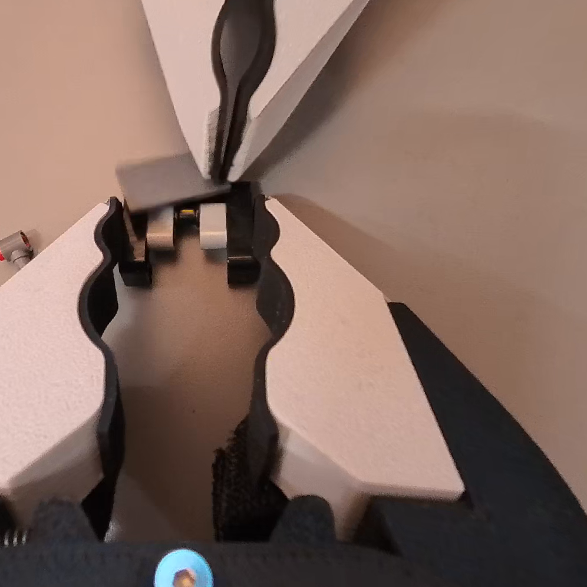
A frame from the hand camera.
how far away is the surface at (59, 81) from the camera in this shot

Roughly 5.9 in.

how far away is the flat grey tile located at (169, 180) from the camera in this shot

Roughly 5.4 in.

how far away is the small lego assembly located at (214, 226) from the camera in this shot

Roughly 5.4 in.

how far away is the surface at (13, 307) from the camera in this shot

Roughly 3.2 in.

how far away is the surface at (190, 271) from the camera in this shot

Roughly 5.8 in.

